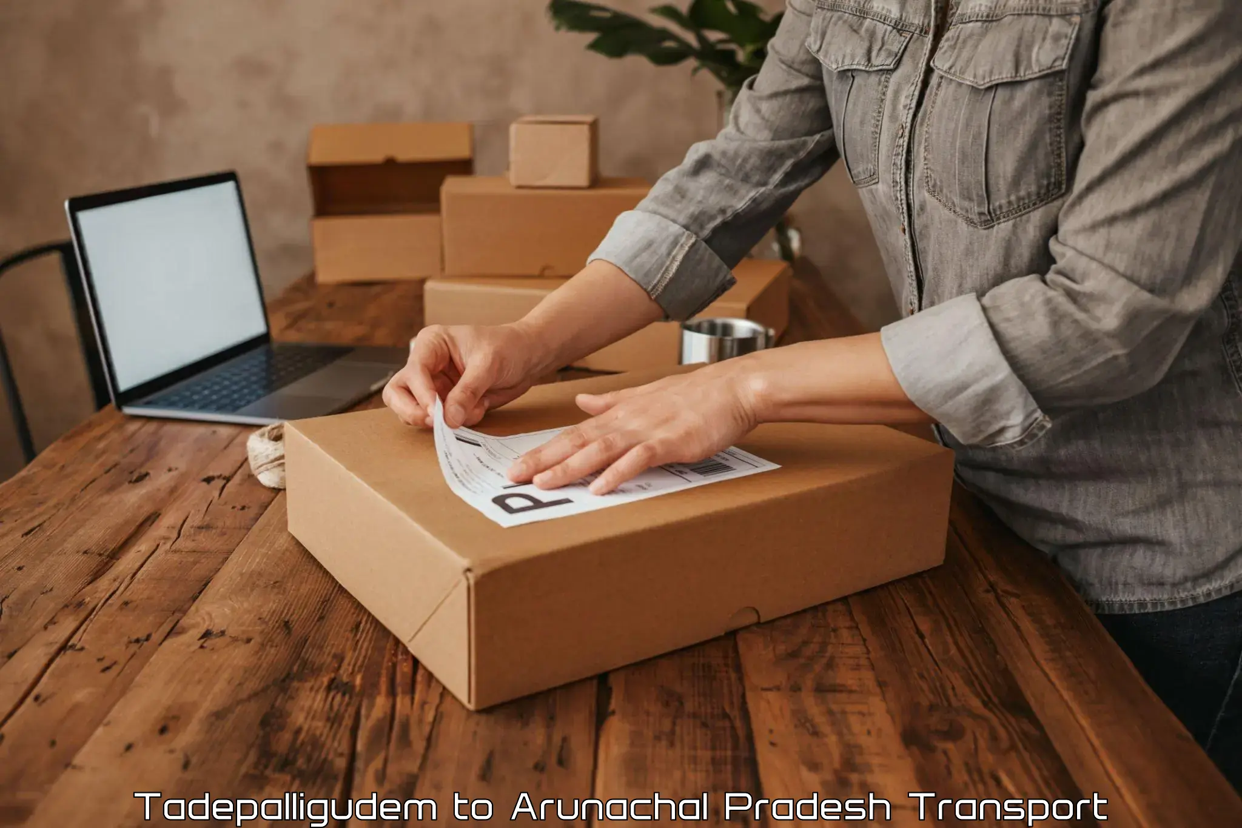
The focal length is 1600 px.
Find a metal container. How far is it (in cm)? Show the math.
Position in the image: (723, 339)
Edge pixels: (682, 343), (775, 334)
Span in the image = sqrt((775 - 682)**2 + (343 - 334)**2) = 93 px
True span ~ 8.7 cm
Distance from the camera = focal length * true span / span in the image = 1600 * 8.7 / 93 = 149.7 cm
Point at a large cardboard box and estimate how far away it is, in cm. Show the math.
Position in the image: (612, 551)
Edge pixels: (315, 551), (945, 527)
Span in the image = sqrt((945 - 315)**2 + (551 - 527)**2) = 630 px
True span ~ 41.4 cm
Distance from the camera = focal length * true span / span in the image = 1600 * 41.4 / 630 = 105.1 cm
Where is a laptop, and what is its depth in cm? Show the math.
Position in the image: (201, 312)
Edge pixels: (70, 200), (325, 413)
Span in the image = sqrt((325 - 70)**2 + (413 - 200)**2) = 332 px
True span ~ 31.3 cm
Distance from the camera = focal length * true span / span in the image = 1600 * 31.3 / 332 = 150.8 cm
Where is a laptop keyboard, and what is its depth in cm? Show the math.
Position in the image: (245, 380)
Edge pixels: (145, 405), (342, 350)
Span in the image = sqrt((342 - 145)**2 + (405 - 350)**2) = 205 px
True span ~ 19.3 cm
Distance from the camera = focal length * true span / span in the image = 1600 * 19.3 / 205 = 150.6 cm
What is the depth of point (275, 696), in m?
1.00
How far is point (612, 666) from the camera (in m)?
1.03
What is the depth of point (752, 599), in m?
1.07
